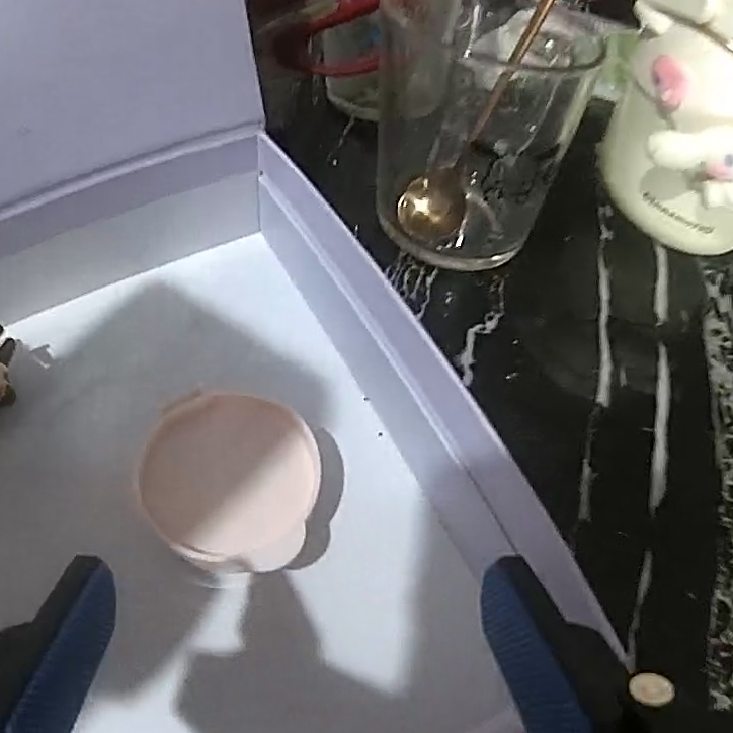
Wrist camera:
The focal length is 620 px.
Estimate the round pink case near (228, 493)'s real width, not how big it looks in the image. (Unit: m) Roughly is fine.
0.06m

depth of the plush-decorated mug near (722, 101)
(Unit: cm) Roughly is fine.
20cm

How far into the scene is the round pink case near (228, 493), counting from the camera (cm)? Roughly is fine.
19cm

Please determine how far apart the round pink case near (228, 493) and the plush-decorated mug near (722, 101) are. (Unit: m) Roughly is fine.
0.25m

